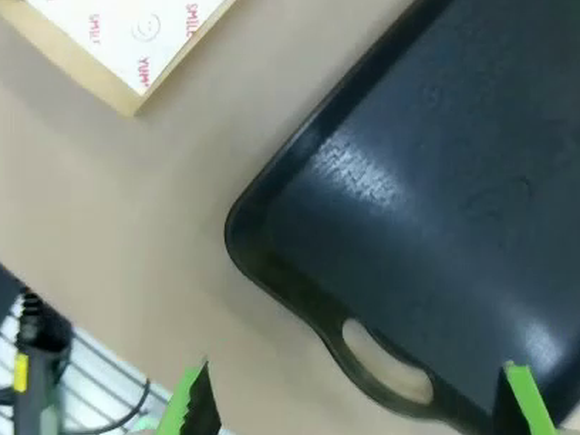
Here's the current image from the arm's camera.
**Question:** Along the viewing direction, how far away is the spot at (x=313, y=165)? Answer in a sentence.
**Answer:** In camera coordinates, the spot at (x=313, y=165) has a depth of 30.3 centimetres.

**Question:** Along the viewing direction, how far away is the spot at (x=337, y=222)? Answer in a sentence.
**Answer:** In camera coordinates, the spot at (x=337, y=222) has a depth of 31.1 centimetres.

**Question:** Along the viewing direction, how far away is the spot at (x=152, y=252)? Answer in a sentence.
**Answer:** In camera coordinates, the spot at (x=152, y=252) has a depth of 31.6 centimetres.

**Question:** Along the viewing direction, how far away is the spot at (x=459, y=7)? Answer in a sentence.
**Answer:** In camera coordinates, the spot at (x=459, y=7) has a depth of 28.7 centimetres.

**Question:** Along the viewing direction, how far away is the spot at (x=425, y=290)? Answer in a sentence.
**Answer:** In camera coordinates, the spot at (x=425, y=290) has a depth of 32.3 centimetres.

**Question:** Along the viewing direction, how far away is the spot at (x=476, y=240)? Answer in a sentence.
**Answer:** In camera coordinates, the spot at (x=476, y=240) has a depth of 31.8 centimetres.

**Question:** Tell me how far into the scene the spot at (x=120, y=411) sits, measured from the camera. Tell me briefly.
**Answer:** The depth of the spot at (x=120, y=411) is 48.6 centimetres.

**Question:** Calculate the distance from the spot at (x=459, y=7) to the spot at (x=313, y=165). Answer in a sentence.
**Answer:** A straight line from the spot at (x=459, y=7) to the spot at (x=313, y=165) would be 13.4 centimetres long.

